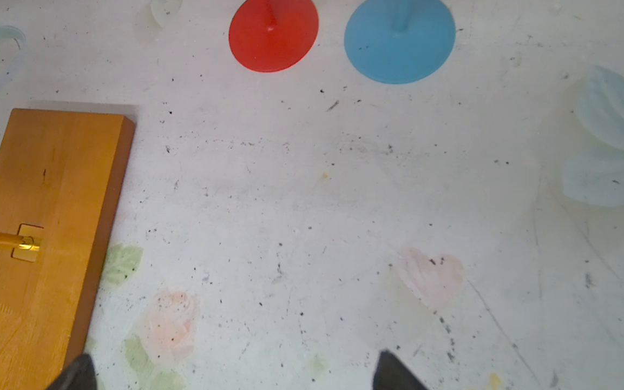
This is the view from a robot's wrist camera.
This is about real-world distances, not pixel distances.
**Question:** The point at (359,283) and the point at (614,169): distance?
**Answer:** ~15.9 centimetres.

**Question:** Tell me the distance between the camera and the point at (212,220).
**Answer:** ~26.3 centimetres.

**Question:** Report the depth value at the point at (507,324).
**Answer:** ~24.1 centimetres.

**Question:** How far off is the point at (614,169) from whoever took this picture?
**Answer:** ~25.5 centimetres.

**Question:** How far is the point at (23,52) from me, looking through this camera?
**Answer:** ~31.2 centimetres.

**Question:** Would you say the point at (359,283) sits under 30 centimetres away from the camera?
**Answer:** Yes.

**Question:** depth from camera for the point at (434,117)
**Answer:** ~26.8 centimetres.

